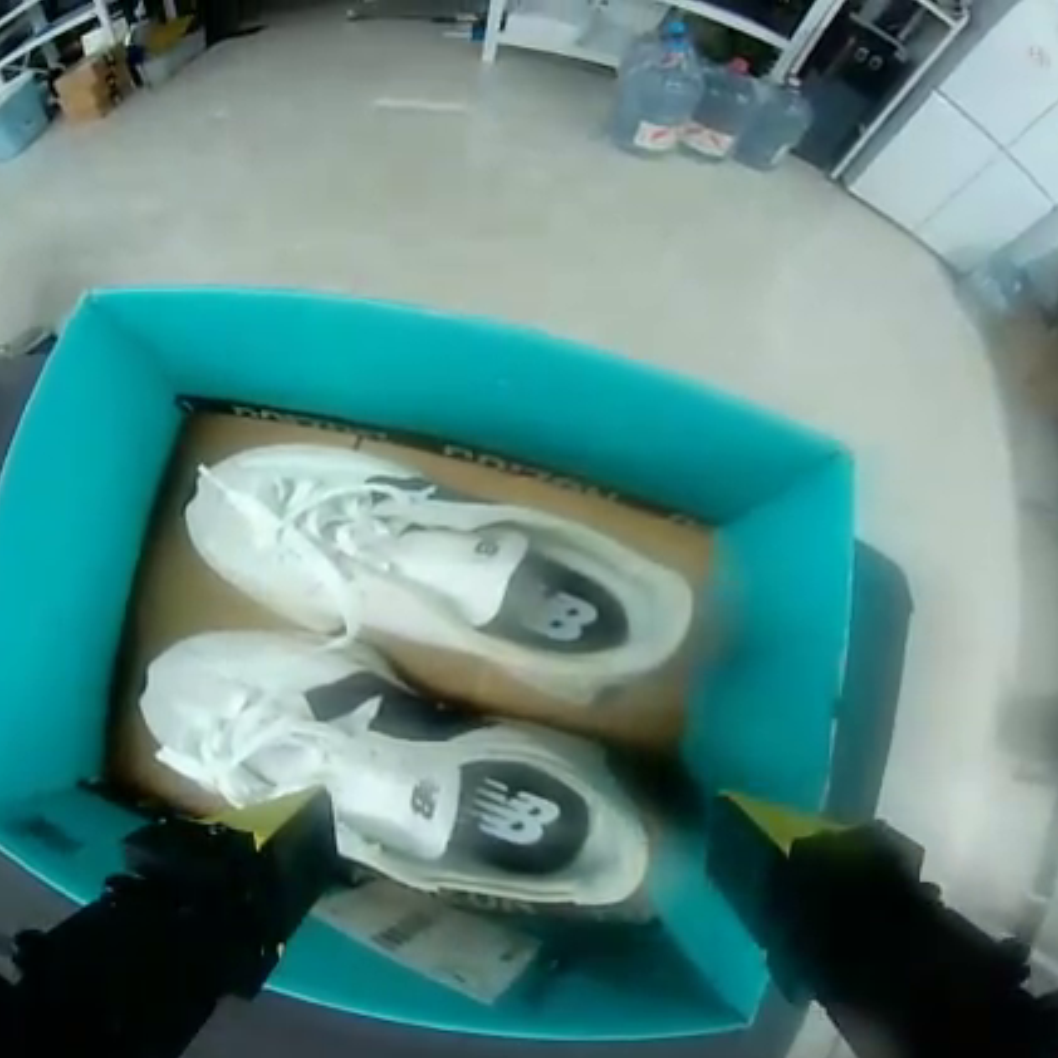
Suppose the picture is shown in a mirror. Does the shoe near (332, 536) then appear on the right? Yes
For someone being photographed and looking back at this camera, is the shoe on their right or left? Right
